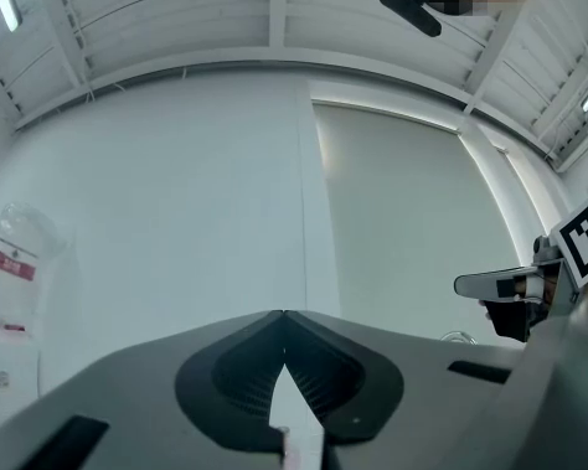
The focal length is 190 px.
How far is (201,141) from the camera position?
0.745m

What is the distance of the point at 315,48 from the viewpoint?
978mm

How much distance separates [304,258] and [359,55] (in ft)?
5.377

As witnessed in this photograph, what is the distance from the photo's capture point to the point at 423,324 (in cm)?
67.2

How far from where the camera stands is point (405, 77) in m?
1.091

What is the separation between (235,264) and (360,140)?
43.54 inches

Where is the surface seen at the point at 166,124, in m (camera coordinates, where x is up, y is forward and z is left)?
(0.597, 0.801, 0.702)

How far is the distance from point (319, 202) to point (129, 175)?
829mm

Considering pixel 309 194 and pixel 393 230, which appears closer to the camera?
pixel 309 194

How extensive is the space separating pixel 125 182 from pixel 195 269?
0.550 meters

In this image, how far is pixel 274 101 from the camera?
3.109 feet

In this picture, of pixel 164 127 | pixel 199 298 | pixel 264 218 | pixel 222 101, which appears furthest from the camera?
pixel 222 101

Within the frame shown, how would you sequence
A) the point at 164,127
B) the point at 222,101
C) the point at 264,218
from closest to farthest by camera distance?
the point at 264,218, the point at 164,127, the point at 222,101

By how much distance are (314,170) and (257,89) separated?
814 mm

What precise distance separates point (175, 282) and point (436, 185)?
1.444 meters

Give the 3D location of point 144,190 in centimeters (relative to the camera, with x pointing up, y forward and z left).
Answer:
(16.8, 61.1, 59.7)

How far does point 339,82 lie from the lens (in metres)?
1.131

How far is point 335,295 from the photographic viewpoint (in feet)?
1.693

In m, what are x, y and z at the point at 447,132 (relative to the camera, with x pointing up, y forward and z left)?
(0.974, 1.372, -1.514)

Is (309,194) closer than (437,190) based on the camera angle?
Yes

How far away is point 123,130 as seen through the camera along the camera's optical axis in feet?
2.536

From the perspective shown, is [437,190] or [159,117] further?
[437,190]

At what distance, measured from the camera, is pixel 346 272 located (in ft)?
2.430
